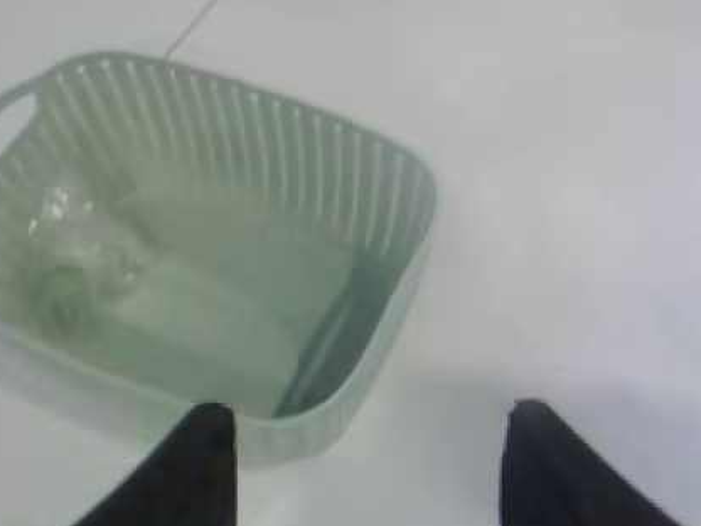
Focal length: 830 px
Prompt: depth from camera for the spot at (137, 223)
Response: It's roughly 45.5 centimeters from the lens.

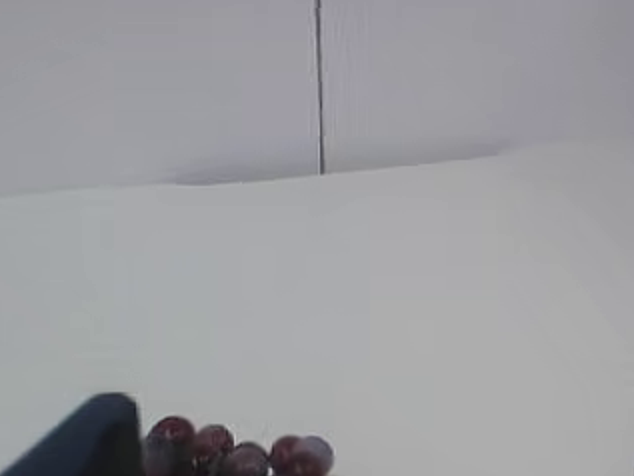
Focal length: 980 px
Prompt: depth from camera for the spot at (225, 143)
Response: It's roughly 101.6 centimeters from the lens.

